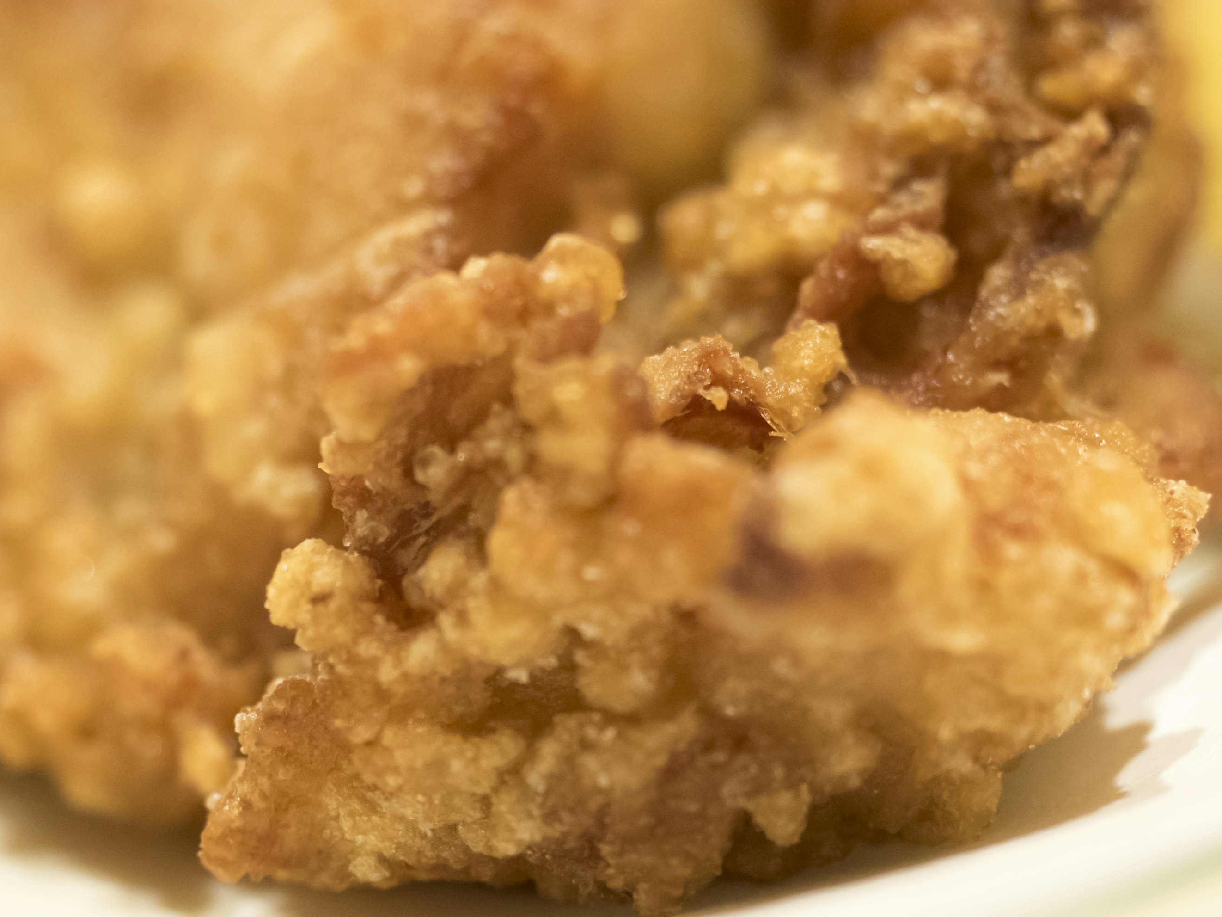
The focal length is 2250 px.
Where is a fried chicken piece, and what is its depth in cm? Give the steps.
Pixel: (672, 605)
Edges: (274, 619), (1190, 541)
Size in pixels = sqrt((1190 - 274)^2 + (619 - 541)^2) = 919 px
Real size: about 4.2 cm
Distance = focal length * real size / size in pixels = 2250 * 4.2 / 919 = 10.3 cm
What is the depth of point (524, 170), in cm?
12.9
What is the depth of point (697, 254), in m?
0.124
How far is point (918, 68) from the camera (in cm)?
12.3
